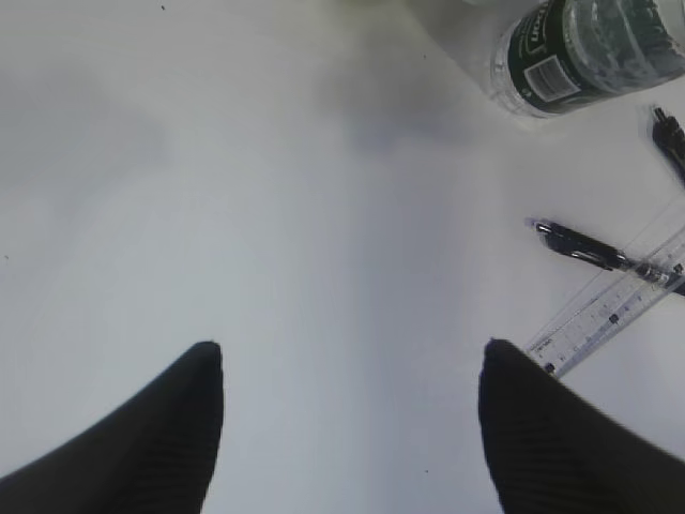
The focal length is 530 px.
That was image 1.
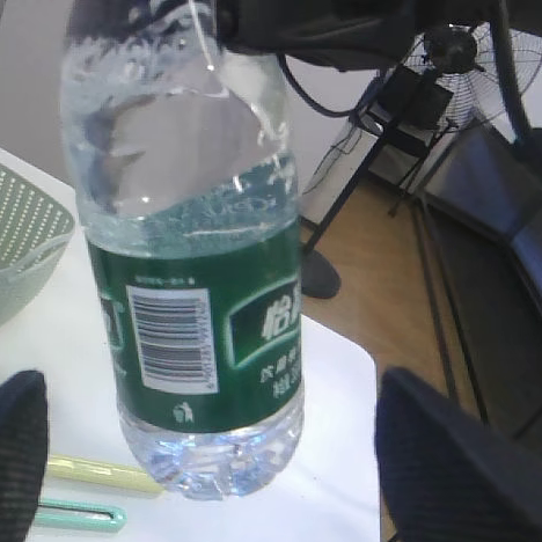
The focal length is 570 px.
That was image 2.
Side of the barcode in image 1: right.
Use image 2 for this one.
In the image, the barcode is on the left.
